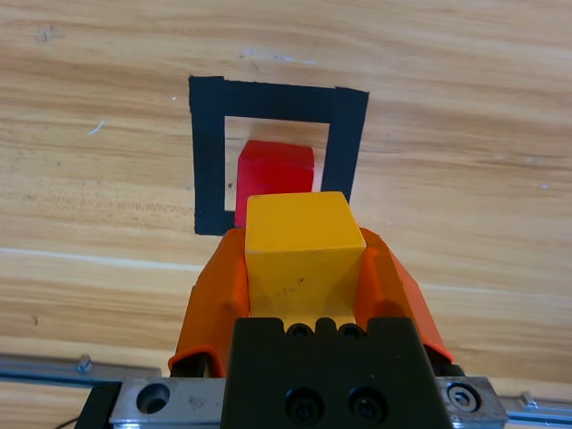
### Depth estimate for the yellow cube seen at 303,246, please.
0.123 metres

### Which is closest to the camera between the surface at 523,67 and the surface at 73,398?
the surface at 523,67

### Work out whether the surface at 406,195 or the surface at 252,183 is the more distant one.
the surface at 406,195

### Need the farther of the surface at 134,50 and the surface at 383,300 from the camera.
the surface at 134,50

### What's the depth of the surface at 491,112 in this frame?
0.205 metres

